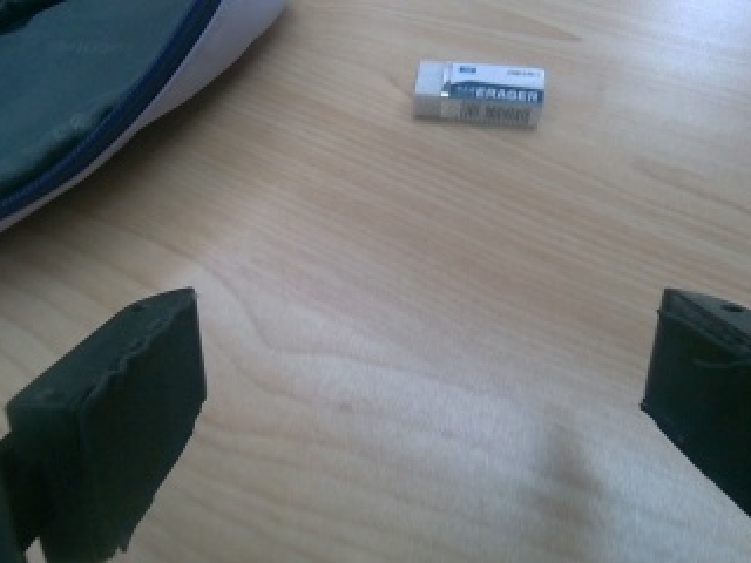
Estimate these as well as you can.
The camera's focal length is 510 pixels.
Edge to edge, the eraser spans 1.9 centimeters.
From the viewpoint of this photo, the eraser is 16.8 centimeters away.
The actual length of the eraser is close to 4.2 centimeters.
